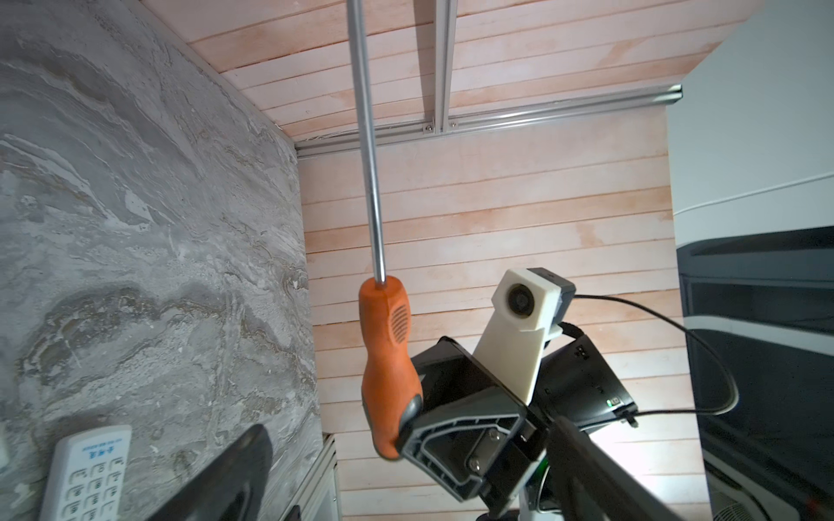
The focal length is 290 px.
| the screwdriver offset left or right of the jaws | 0.6cm left. |
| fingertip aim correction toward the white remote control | 25.8cm left / 16.7cm down. |
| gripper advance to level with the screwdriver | 3.5cm. |
